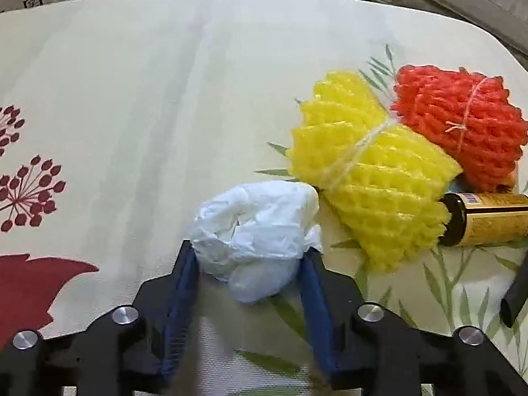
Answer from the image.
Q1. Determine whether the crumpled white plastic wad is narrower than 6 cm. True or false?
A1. true

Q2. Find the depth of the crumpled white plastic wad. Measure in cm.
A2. 10.4

